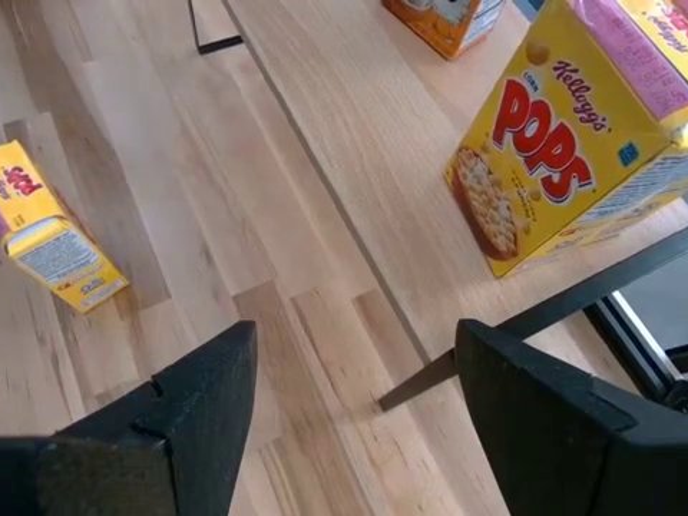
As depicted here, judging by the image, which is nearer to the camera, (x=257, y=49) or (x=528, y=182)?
(x=528, y=182)

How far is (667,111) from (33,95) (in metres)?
0.515

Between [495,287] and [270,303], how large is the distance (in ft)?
0.648

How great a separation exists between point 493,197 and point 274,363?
0.218 meters

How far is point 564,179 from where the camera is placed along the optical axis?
19.5 centimetres

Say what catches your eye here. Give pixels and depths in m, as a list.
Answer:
- yellow box (45, 235): 0.262 m

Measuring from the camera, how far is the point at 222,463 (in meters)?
0.080

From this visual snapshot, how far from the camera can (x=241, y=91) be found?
0.474m

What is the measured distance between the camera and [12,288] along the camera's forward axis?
14.33 inches

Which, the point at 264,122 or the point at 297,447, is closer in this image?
the point at 297,447

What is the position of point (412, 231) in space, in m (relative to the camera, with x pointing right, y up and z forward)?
(0.038, 0.015, 0.264)

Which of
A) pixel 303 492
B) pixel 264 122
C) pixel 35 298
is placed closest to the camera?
pixel 303 492

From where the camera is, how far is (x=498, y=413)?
0.283 feet

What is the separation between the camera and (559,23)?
17.7 centimetres

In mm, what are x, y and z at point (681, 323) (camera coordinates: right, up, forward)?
(997, -194, 1421)

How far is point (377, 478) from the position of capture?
0.347 metres

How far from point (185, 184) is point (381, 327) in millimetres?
221

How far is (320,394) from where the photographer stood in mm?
365
